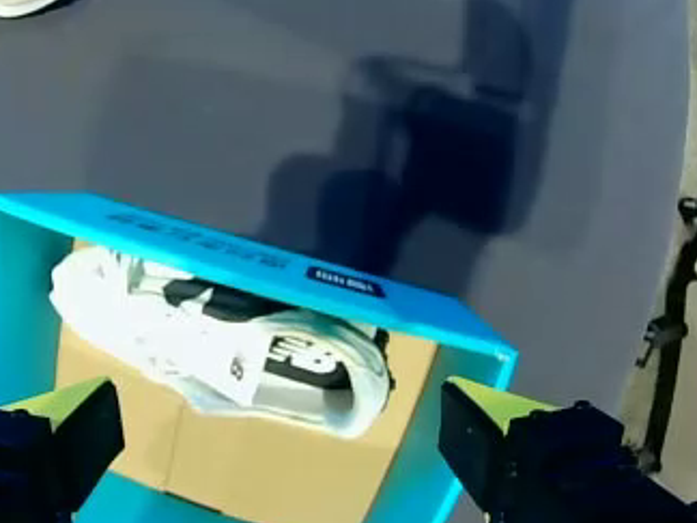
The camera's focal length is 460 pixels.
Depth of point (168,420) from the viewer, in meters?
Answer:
~0.405 meters
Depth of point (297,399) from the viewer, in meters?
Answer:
~0.340 meters
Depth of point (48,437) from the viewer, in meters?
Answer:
~0.076 meters
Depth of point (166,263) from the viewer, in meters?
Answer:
~0.250 meters
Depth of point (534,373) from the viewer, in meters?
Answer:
~0.417 meters
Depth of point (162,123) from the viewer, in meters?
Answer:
~0.372 meters
